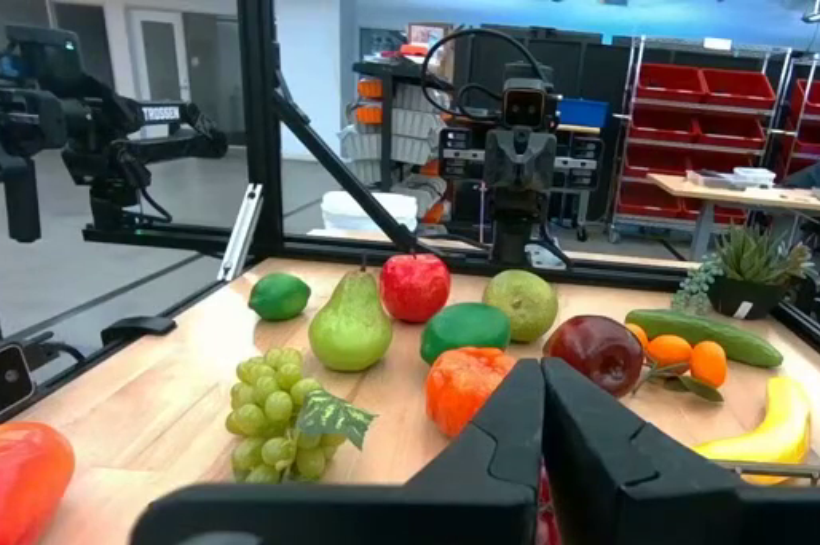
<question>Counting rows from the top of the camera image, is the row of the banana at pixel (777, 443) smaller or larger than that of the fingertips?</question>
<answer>Larger.</answer>
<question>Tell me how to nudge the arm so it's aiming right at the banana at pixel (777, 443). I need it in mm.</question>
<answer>Right by 192 millimetres / down by 171 millimetres.</answer>
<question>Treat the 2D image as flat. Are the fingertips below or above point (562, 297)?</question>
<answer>Below.</answer>
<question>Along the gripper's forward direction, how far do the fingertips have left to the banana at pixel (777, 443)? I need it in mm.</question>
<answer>201 millimetres.</answer>
